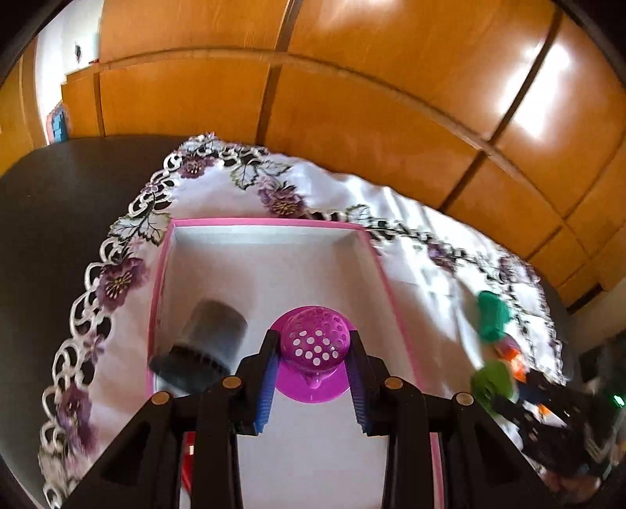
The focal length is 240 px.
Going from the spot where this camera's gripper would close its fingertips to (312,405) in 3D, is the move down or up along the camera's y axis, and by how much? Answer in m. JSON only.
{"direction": "down", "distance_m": 0.062}

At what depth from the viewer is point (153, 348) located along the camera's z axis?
0.128 meters

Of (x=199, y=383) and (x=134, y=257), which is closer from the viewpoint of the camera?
(x=199, y=383)

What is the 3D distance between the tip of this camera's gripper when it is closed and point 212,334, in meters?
0.057

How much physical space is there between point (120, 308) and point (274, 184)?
22.7cm

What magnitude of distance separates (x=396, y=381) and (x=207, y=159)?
34.2cm

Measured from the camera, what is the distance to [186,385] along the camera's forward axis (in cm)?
10.9

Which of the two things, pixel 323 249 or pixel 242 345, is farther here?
pixel 323 249

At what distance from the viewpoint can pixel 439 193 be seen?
411mm

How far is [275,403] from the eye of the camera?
0.154 m

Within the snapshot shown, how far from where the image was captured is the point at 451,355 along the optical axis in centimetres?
22.4

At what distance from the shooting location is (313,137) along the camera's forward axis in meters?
0.355

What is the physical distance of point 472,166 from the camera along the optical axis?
13.68 inches

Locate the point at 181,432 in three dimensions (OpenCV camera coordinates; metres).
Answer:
(-0.043, 0.053, 0.058)

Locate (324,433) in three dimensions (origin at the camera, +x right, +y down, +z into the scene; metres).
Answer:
(0.010, 0.118, 0.150)

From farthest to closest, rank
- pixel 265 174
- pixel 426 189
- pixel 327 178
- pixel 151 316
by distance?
pixel 426 189
pixel 327 178
pixel 265 174
pixel 151 316

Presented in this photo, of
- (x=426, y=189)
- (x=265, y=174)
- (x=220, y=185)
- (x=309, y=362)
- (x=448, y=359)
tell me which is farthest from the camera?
(x=426, y=189)

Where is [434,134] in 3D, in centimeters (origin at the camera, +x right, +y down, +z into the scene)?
(20.9, -23.5, 31.7)

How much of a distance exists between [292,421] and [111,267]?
0.701 ft

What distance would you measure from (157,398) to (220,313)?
0.079 meters

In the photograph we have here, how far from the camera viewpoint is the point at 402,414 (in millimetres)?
59

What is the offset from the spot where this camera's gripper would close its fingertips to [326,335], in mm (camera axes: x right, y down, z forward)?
(7, -8, -29)

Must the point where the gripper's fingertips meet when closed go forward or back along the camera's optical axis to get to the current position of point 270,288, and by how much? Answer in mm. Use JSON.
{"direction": "forward", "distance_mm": 75}

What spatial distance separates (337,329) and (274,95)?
14.38 inches

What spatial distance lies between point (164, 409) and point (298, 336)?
6.2 centimetres

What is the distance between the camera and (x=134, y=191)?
23.3cm

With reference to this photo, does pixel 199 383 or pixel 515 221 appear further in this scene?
pixel 515 221
